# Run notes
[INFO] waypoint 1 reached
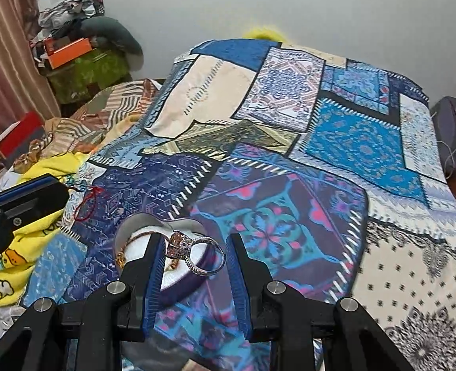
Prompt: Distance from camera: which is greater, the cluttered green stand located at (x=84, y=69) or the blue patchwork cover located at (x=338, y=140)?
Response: the cluttered green stand

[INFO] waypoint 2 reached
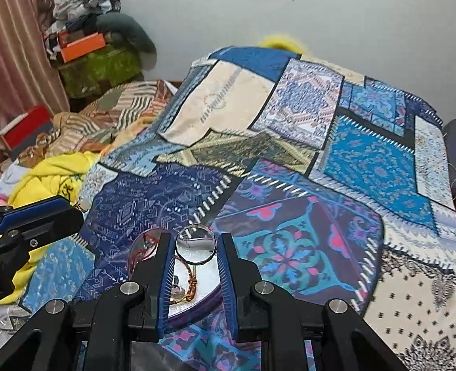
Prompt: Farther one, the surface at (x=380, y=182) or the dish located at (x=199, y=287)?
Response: the surface at (x=380, y=182)

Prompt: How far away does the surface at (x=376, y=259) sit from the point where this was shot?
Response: 9.0in

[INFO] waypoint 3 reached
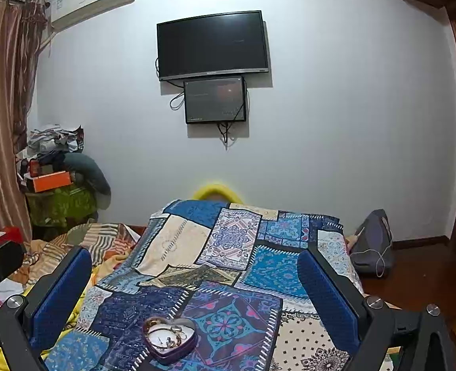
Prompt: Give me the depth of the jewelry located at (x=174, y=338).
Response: 14.6in

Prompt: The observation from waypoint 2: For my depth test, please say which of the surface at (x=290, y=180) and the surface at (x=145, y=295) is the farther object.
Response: the surface at (x=290, y=180)

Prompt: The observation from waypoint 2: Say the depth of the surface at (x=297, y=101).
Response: 22.3in

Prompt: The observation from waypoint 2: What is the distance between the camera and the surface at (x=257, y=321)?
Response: 2.8in

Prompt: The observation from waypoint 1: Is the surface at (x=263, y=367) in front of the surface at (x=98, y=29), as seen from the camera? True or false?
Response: true

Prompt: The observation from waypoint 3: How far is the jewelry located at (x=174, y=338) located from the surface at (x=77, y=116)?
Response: 77.3in

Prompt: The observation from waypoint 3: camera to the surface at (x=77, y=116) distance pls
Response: 67.1in

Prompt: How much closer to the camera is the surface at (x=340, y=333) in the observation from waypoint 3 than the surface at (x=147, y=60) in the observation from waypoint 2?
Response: 58.3in

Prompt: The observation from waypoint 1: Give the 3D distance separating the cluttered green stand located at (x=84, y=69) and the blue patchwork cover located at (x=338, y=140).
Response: 57.6in

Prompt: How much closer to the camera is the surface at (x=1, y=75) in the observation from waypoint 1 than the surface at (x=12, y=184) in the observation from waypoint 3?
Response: 12.7in

